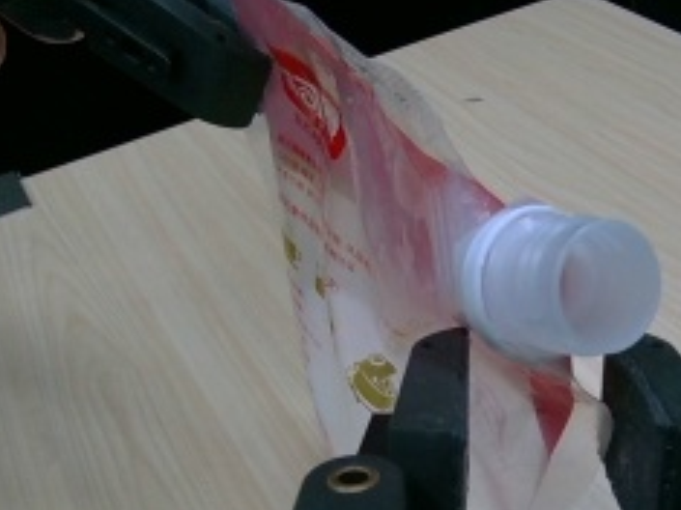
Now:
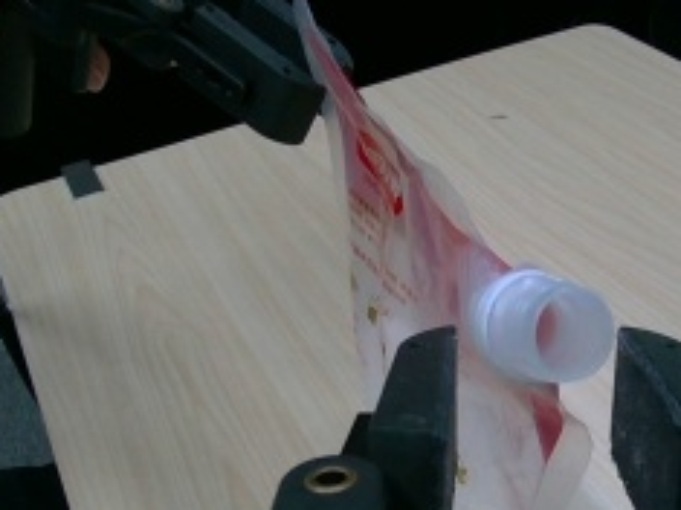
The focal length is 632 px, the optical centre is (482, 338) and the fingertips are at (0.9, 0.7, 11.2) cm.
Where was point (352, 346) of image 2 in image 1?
[300, 351]
